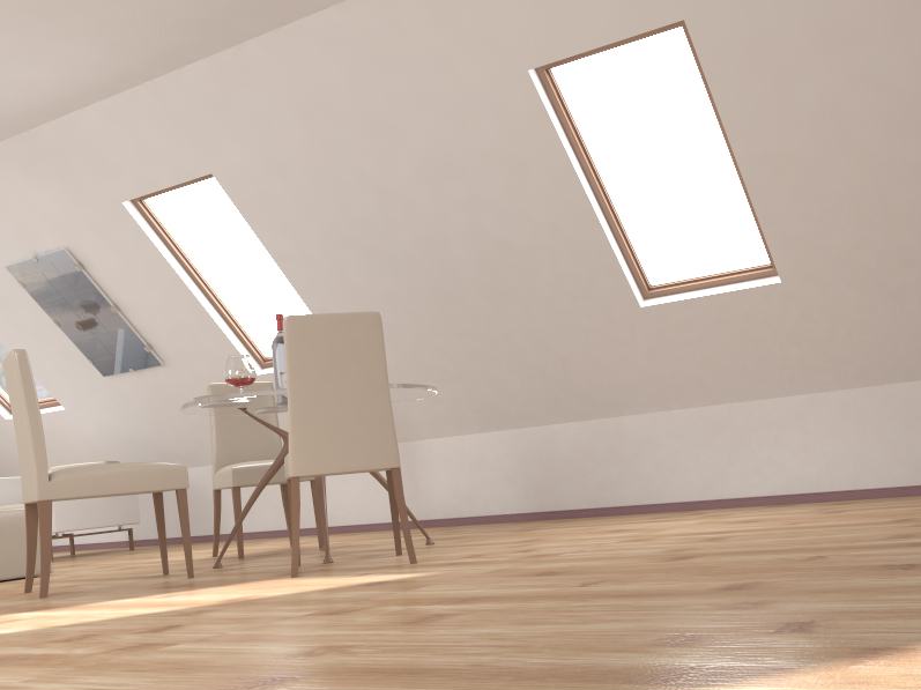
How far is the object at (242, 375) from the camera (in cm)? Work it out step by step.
Edge pixels: (242, 356), (242, 390)
Physical size ≈ 15.3 cm
Size in pixels = 390 − 356 = 34 px
Focal length ≈ 1020 px
Distance from the camera = focal length × physical size / size in pixels = 1020 × 15.3 / 34 = 459.0 cm
